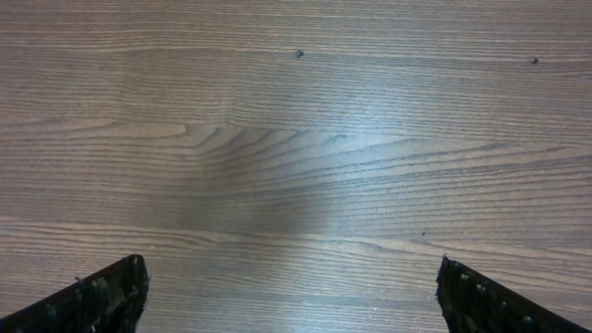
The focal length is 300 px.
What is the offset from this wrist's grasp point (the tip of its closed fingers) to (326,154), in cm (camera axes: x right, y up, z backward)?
(3.5, 4.8, -25.5)

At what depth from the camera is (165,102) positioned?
0.350 m

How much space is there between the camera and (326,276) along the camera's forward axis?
35.4cm

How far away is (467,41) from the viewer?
1.133 ft

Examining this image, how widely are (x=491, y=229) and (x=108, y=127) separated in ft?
1.532

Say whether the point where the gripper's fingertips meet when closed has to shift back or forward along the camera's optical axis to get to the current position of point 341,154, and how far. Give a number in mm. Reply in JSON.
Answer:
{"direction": "forward", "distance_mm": 255}

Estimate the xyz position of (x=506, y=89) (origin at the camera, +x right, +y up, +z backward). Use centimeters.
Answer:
(24.4, 9.0, -34.6)

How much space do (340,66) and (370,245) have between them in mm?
212

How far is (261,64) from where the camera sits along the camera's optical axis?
0.348 metres

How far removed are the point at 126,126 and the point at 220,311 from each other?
0.246 m

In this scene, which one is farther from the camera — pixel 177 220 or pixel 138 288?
pixel 177 220

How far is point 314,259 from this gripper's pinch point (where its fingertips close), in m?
0.270

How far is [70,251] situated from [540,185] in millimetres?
562

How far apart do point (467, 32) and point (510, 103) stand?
96 mm

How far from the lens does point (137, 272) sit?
0.089 metres

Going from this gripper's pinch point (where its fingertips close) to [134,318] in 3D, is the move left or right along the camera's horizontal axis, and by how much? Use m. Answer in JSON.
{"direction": "left", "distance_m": 0.047}

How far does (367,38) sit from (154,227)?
33.4 centimetres

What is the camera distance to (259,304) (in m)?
0.355

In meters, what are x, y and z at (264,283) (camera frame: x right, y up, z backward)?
(-0.039, -0.138, -0.355)

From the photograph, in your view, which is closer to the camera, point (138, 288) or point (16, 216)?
point (138, 288)

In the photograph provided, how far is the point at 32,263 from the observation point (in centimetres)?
35.6

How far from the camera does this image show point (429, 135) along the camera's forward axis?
348 millimetres

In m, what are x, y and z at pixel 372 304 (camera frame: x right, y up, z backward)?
(0.089, -0.163, -0.354)

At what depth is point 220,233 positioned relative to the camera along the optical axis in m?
0.353
